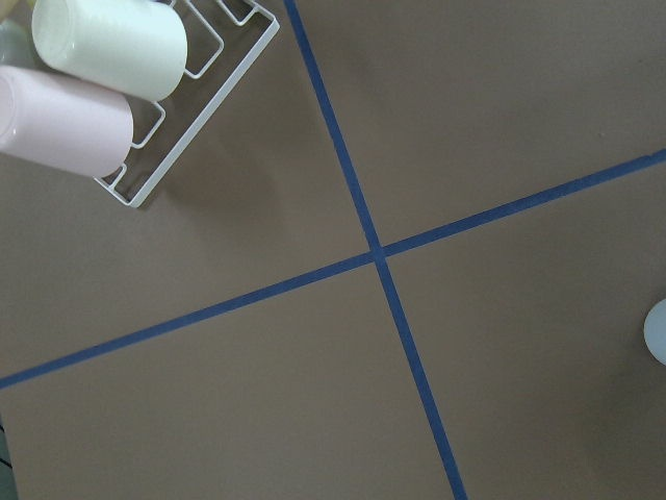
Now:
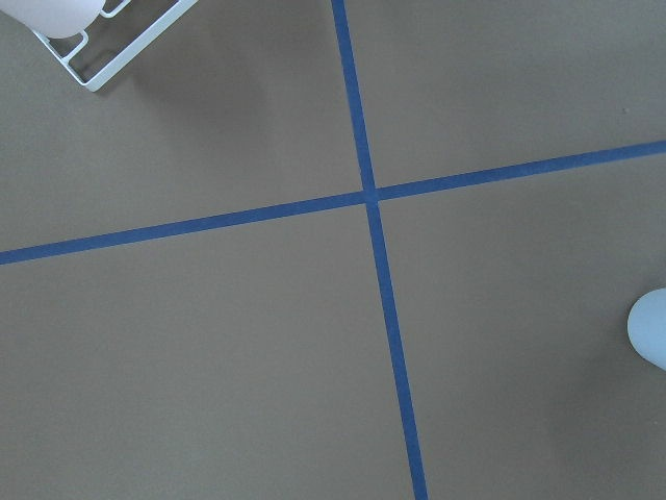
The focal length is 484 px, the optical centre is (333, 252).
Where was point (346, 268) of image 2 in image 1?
[366, 322]
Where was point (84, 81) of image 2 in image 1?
[128, 201]
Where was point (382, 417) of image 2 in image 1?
[422, 456]
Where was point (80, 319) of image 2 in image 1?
[149, 400]
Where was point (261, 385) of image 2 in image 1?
[308, 440]
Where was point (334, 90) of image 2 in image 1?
[331, 168]
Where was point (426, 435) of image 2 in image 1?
[466, 470]
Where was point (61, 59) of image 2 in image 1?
[108, 187]
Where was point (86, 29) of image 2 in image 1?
[125, 161]
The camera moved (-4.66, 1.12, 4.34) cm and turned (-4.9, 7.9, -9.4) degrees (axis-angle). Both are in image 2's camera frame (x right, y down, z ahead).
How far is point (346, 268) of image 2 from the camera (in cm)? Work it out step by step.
Same point in image 1: (366, 322)
Lens distortion: small
Corrected for the turn = (366, 322) rotated by (4.9, -7.9, 9.4) degrees = (291, 279)
Disparity in x = 291 - 346 = -55 px
Pixels from centre = 291 - 333 = -42 px
Depth = (focal length · move right - pixels from centre · move ahead) / disparity = (484 · (-4.66) - (-42) · 4.34) / (-55) = (-2255.44 - (-182.28)) / (-55) = -2073.16 / (-55) = 37.7 cm
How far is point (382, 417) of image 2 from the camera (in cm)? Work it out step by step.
Same point in image 1: (422, 456)
Lens distortion: small
Corrected for the turn = (422, 456) rotated by (4.9, -7.9, 9.4) degrees = (323, 413)
Disparity in x = 323 - 382 = -59 px
Pixels from centre = 323 - 333 = -10 px
Depth = (focal length · move right - pixels from centre · move ahead) / disparity = (484 · (-4.66) - (-10) · 4.34) / (-59) = (-2255.44 - (-43.4)) / (-59) = -2212.04 / (-59) = 37.5 cm
